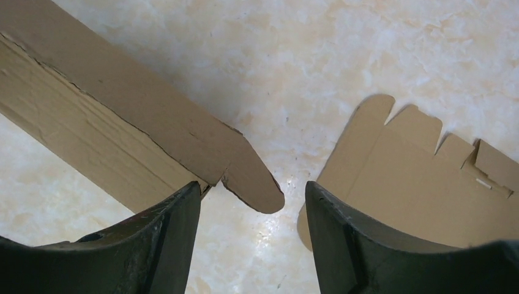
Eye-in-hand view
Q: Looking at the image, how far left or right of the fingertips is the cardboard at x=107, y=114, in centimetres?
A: 9.8 centimetres to the left
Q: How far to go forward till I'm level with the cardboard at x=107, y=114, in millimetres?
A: Around 51 millimetres
